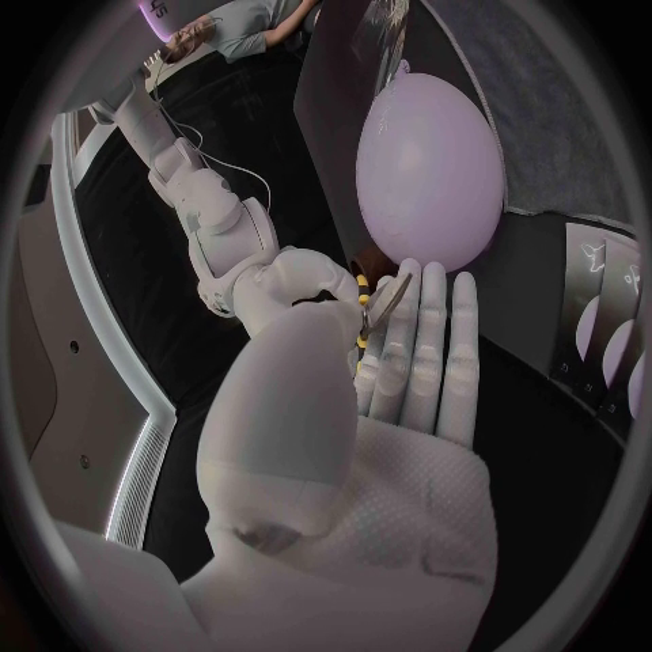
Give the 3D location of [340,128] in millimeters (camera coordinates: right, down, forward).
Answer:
(33, -430, 391)

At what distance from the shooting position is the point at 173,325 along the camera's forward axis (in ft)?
3.586

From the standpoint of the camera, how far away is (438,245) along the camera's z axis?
5.62 inches

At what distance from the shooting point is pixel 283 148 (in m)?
0.935

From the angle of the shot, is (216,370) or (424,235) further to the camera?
(216,370)

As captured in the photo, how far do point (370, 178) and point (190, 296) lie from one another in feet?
4.508

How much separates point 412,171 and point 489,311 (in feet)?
0.778

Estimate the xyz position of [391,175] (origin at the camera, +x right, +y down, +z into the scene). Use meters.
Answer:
(0.053, -0.099, 0.128)

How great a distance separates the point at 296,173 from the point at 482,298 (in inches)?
46.19

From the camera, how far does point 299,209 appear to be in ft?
3.653

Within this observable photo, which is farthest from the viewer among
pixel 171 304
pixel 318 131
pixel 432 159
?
pixel 171 304

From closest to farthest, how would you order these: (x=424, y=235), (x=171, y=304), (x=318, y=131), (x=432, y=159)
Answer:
(x=432, y=159) < (x=424, y=235) < (x=318, y=131) < (x=171, y=304)

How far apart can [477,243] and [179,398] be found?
1957 millimetres

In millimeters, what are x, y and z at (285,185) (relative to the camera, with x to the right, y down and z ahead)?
(-269, -722, 1031)

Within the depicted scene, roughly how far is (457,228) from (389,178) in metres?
0.068

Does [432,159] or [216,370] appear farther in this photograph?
[216,370]

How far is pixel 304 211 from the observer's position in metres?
1.125

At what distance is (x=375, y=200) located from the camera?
15.2 centimetres

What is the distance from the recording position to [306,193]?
1.082m

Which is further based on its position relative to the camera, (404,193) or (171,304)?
(171,304)

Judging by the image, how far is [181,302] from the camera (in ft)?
3.500

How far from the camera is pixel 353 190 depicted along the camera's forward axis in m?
0.490
